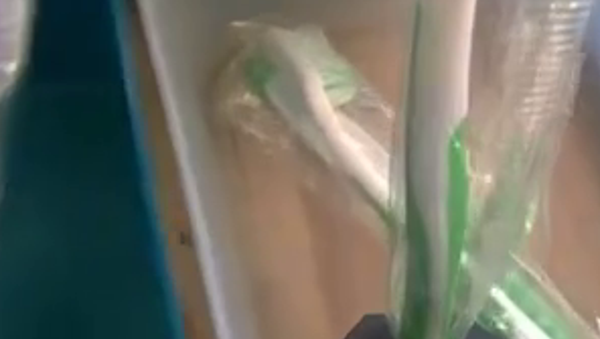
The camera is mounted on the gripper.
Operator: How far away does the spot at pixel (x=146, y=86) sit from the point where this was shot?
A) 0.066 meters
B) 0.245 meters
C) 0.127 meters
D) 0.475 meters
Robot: C
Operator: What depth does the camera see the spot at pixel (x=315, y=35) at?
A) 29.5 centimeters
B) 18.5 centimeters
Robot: B
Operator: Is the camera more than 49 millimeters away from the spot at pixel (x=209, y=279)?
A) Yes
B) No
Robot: A
